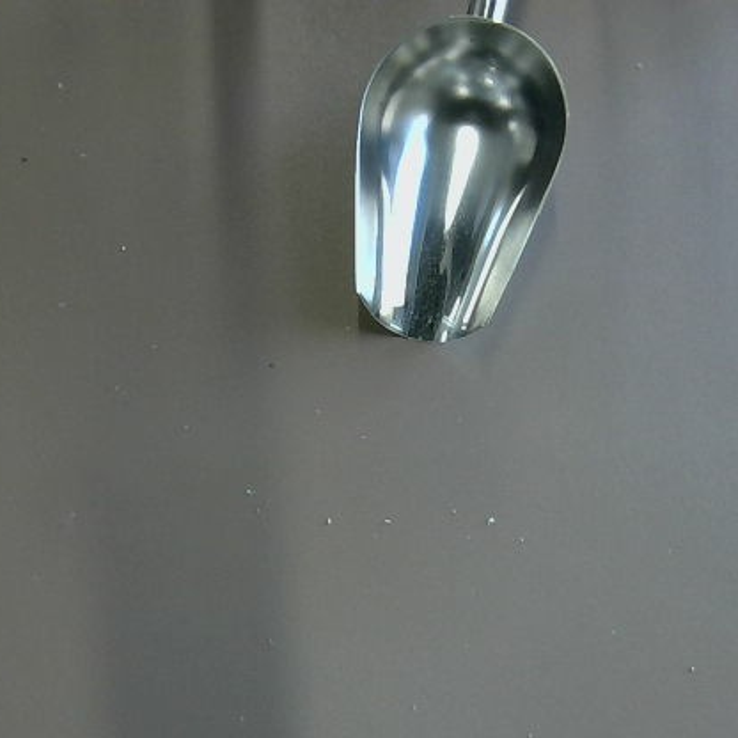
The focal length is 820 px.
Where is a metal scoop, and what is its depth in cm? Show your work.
Pixel: (463, 119)
Opposite edges: (357, 156), (550, 181)
Size in pixels = sqrt((550 - 357)^2 + (181 - 156)^2) = 195 px
Actual size ≈ 9.2 cm
Distance from the camera = focal length * actual size / size in pixels = 820 * 9.2 / 195 = 38.7 cm
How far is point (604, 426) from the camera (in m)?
0.407
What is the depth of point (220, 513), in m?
0.408
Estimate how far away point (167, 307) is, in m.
0.415
